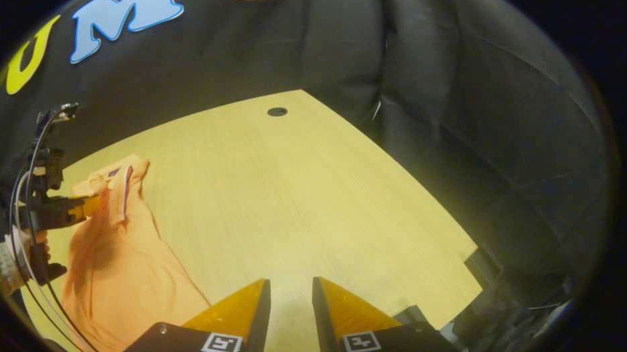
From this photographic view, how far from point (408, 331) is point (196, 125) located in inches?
25.48

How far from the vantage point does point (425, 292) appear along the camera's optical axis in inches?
8.60

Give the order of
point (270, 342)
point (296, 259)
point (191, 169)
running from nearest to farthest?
1. point (270, 342)
2. point (296, 259)
3. point (191, 169)

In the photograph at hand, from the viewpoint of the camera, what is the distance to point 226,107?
61.4 cm

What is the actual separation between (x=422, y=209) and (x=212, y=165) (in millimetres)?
403

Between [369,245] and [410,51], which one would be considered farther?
[410,51]

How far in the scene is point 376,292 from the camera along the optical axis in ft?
0.73

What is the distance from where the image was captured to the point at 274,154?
42.3cm

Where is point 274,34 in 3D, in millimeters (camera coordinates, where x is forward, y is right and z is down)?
(492, -99, -477)

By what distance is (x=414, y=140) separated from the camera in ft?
1.86

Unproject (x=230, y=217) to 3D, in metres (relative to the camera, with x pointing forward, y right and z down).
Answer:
(0.304, -0.126, 0.071)

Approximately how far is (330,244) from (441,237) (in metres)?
0.18

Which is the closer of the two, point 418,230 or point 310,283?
point 310,283

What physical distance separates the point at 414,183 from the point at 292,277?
0.28 m

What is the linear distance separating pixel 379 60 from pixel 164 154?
2.184 feet

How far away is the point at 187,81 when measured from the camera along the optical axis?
489mm

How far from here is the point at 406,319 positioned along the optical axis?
0.618 feet

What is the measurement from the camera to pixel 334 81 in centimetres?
62.7

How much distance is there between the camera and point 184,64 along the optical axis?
0.44m

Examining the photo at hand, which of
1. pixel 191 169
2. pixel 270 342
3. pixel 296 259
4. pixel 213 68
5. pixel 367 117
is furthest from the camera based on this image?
pixel 367 117

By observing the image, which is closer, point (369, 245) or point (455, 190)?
point (369, 245)

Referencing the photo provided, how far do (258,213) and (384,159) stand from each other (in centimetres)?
27.2

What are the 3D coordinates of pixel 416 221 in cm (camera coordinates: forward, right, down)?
(30.6, 16.5, 7.9)
